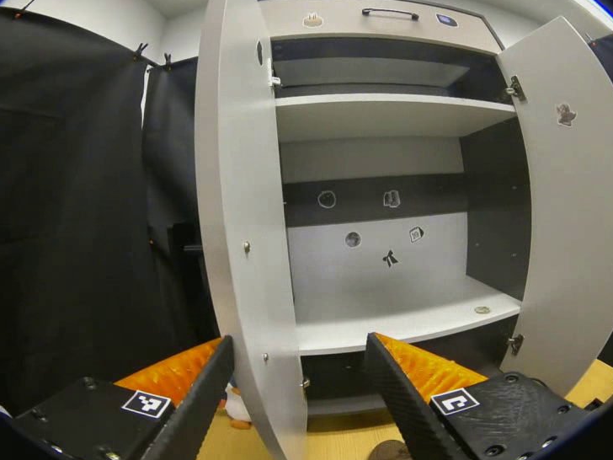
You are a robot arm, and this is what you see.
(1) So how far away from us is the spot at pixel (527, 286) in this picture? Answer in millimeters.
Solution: ~382 mm
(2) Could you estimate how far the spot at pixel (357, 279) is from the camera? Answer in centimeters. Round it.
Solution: ~66 cm
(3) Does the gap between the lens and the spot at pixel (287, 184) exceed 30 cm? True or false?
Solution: true
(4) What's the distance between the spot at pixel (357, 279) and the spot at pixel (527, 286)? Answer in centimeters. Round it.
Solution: ~41 cm
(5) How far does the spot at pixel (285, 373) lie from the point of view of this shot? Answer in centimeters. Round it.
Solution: ~26 cm
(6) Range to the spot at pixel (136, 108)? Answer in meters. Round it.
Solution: ~0.76 m
